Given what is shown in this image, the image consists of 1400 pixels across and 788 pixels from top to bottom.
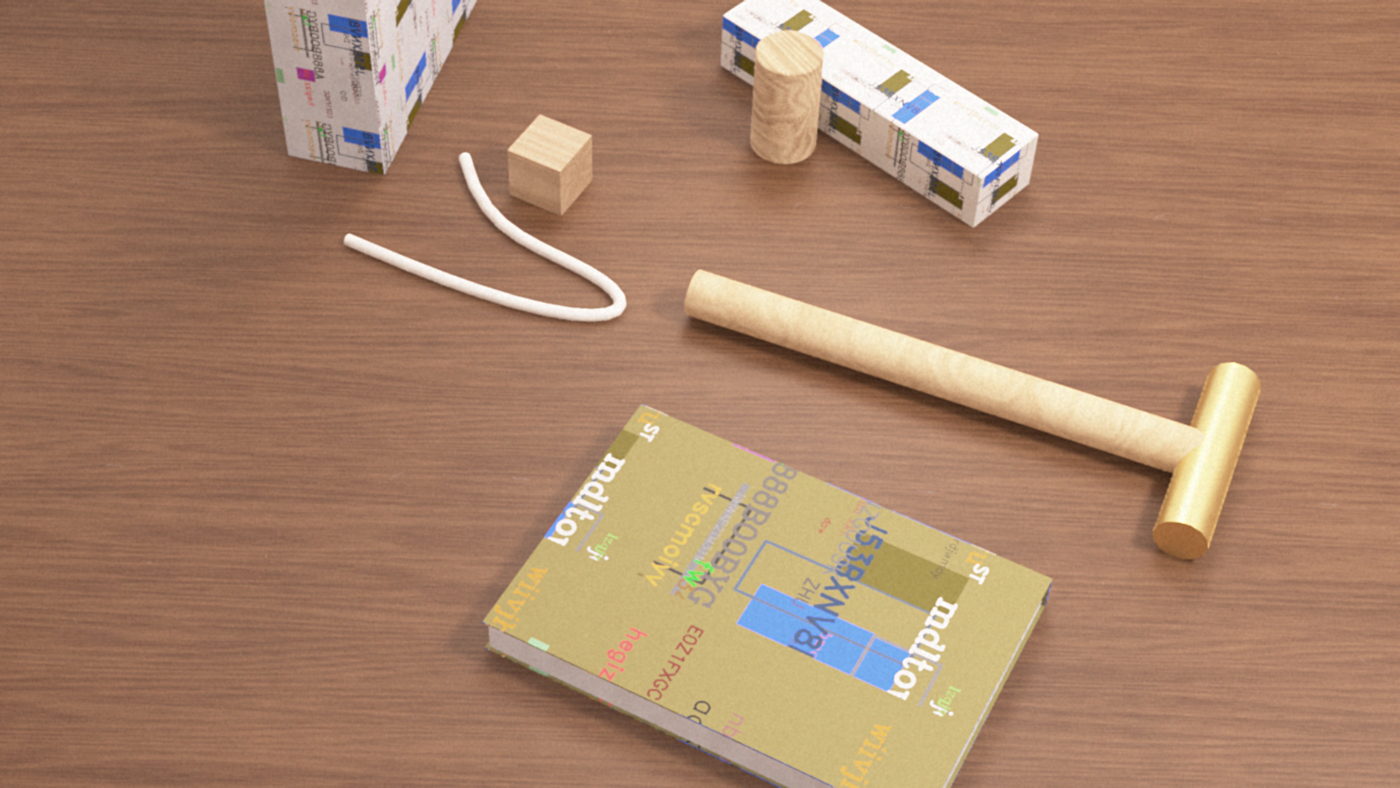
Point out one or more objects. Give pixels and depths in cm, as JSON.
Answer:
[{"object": "book", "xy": [768, 615], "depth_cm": 99.3}]

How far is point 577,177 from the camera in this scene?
3.898 feet

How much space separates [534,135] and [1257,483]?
1.392 ft

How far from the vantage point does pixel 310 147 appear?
3.950 ft

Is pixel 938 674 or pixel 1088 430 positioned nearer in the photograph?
pixel 938 674

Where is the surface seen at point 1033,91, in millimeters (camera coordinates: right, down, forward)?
(195, -177, 1267)

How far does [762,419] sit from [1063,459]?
5.99 inches

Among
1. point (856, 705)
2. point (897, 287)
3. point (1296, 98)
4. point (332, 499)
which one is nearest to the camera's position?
point (856, 705)

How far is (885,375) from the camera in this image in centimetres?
110.4

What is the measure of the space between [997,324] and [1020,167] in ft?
0.34

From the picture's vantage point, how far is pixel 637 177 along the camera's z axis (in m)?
1.21

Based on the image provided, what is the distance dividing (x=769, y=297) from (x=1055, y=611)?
222 mm

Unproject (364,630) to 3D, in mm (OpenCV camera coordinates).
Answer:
(-156, 110, 1007)

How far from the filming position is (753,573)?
100.8 cm

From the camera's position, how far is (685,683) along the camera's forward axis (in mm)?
968

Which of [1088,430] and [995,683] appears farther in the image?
[1088,430]

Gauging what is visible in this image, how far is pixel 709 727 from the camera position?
953 mm

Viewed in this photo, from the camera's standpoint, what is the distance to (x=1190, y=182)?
122.0 centimetres
